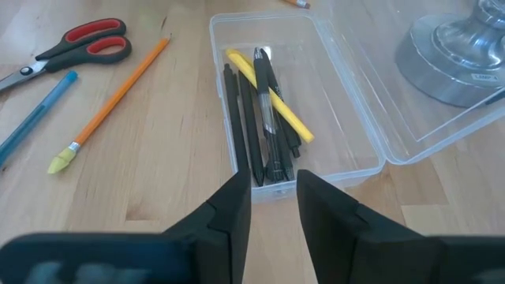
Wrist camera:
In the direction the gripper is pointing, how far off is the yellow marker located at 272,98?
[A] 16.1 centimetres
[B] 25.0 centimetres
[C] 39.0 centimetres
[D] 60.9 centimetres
A
